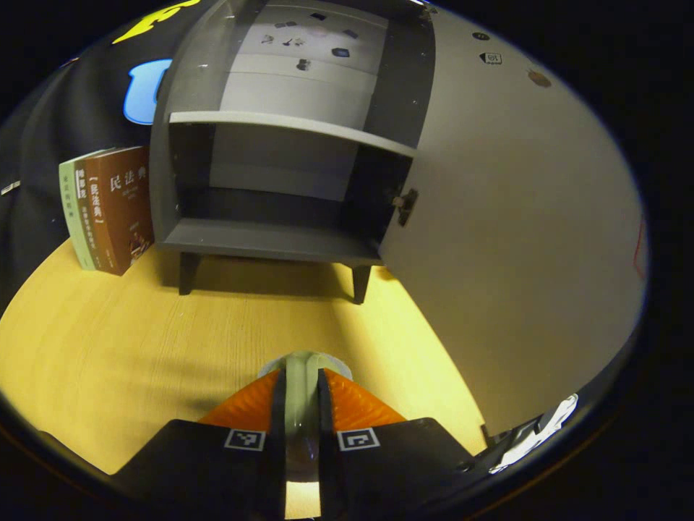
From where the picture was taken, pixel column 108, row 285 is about 25.5 centimeters away.
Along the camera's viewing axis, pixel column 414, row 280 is 29.7 centimeters out.
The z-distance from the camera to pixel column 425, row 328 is 44.9 centimeters.
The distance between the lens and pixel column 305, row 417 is 8.8 centimeters.
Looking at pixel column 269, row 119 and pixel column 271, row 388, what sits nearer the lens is pixel column 271, row 388.
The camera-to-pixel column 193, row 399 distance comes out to 18.9 centimeters.
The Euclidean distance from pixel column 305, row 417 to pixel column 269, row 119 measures 30.8 centimeters.
